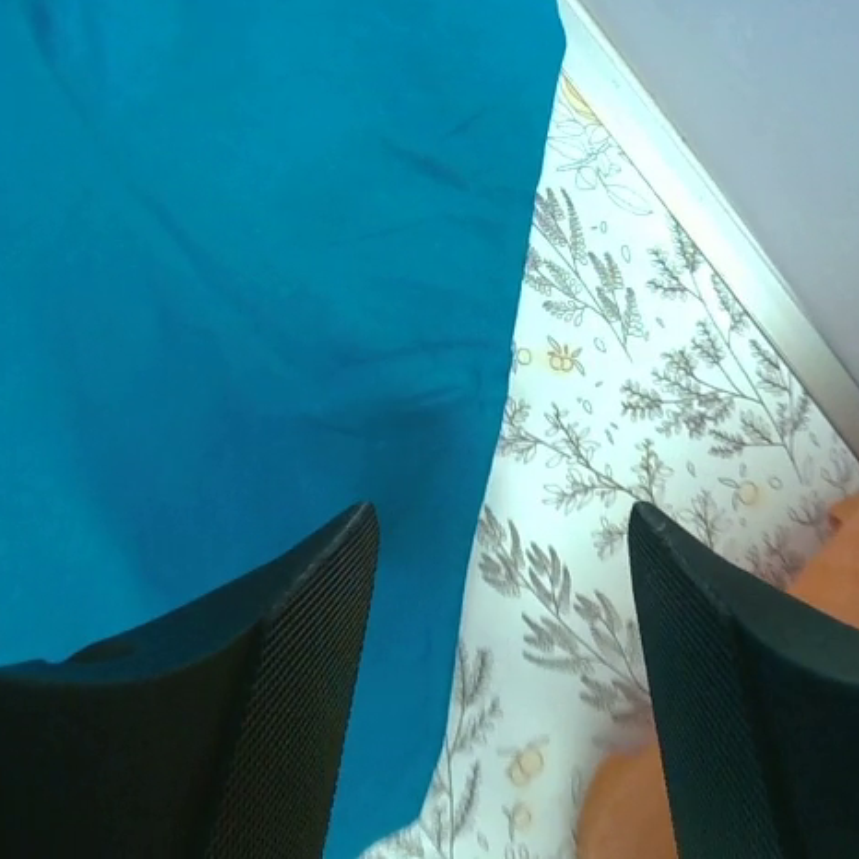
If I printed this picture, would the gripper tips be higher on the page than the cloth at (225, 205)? no
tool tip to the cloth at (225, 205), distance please 15.1cm
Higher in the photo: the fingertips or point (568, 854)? the fingertips
